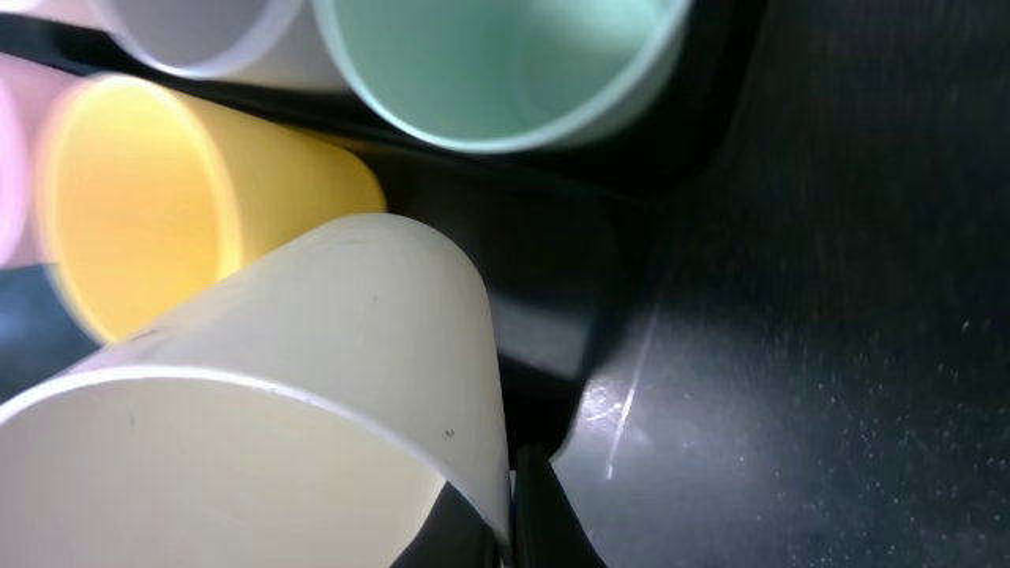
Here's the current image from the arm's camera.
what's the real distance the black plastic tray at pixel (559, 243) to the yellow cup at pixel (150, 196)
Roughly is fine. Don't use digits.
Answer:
Thirteen centimetres
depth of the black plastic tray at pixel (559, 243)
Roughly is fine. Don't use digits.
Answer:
Eighteen centimetres
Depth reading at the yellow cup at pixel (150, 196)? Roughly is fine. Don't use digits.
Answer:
Fifteen centimetres
